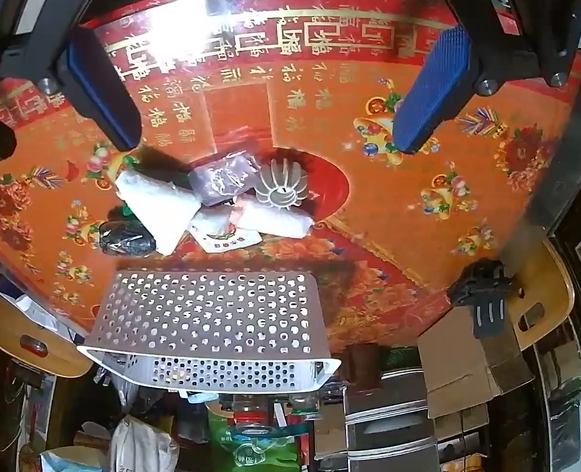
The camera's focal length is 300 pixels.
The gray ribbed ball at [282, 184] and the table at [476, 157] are 7.8 in apart.
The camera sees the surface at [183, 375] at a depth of 17.3 in.
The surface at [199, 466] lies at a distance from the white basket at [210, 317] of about 53.4 in.
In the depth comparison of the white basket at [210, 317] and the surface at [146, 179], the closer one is the surface at [146, 179].
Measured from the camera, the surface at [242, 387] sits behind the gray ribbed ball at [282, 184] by 8.3 in.
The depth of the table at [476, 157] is 9.8 in.
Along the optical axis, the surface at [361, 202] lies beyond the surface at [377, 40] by 4.8 in.
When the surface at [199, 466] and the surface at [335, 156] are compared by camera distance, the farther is the surface at [199, 466].
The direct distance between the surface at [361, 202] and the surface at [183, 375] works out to 15.5 in.
